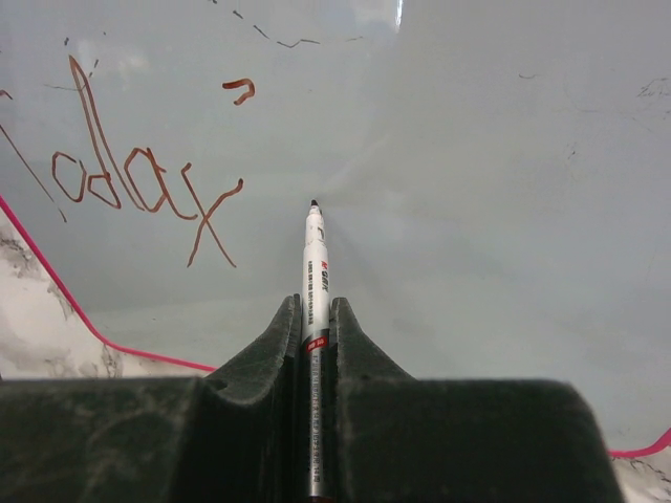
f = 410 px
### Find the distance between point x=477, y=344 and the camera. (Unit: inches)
9.1 in

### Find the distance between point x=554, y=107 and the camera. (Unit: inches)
5.7 in

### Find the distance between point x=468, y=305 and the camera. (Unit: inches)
8.4 in

